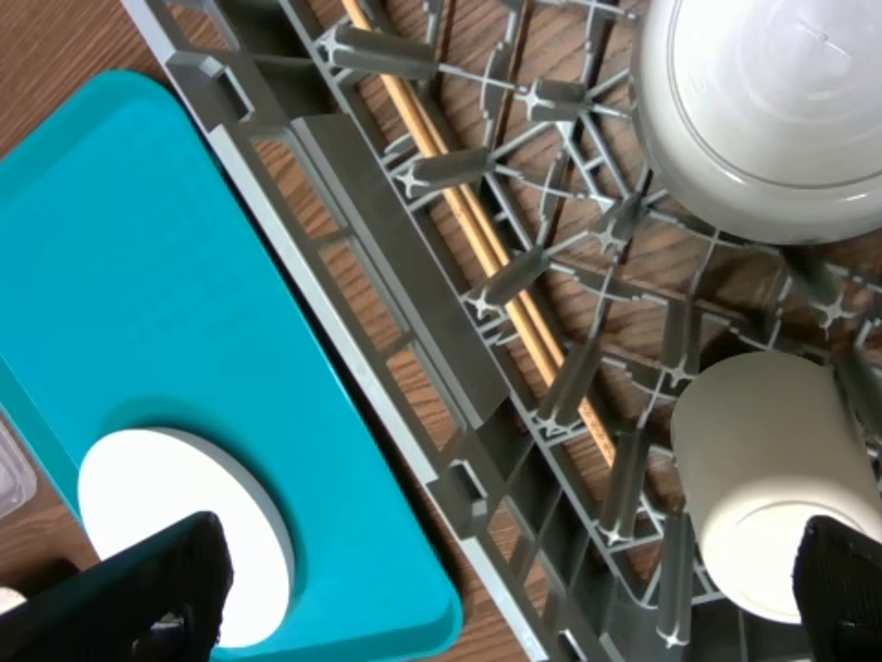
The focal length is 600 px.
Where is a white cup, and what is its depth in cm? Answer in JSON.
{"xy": [768, 451], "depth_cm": 19.0}
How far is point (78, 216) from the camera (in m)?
0.387
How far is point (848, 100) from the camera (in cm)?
15.7
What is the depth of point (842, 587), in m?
0.082
